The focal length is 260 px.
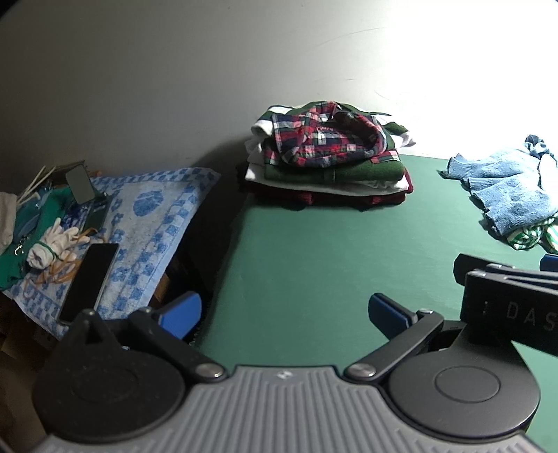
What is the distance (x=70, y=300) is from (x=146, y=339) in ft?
1.324

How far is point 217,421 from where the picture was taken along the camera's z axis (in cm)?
4.3

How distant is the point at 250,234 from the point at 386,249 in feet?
0.658

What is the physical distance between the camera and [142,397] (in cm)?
4.5

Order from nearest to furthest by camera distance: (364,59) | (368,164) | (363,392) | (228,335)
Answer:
(363,392) < (228,335) < (368,164) < (364,59)

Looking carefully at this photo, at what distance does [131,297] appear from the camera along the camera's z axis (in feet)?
1.095

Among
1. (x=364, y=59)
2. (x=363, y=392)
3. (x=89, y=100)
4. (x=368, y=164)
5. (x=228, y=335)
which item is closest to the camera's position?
(x=363, y=392)

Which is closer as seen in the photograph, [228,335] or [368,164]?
[228,335]

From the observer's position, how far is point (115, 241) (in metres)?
0.414

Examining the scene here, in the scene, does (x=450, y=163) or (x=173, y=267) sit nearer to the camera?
(x=450, y=163)

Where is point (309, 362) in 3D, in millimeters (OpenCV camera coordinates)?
(23, 133, 247)

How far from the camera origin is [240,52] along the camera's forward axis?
0.439 m

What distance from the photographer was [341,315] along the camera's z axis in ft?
0.910

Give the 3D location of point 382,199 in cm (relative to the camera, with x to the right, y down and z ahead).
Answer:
(15.6, -5.7, 40.6)

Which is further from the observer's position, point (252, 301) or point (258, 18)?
point (258, 18)

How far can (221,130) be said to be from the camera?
564 mm

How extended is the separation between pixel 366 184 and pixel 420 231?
0.372 feet

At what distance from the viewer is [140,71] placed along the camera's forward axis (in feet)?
1.501

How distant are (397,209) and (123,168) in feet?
2.358

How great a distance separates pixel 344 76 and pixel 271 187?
11.43 inches

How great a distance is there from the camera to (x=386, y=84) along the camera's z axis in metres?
0.452

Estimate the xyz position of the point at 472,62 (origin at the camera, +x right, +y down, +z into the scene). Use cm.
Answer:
(41.1, -38.0, 36.6)

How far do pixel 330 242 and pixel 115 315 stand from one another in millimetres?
337
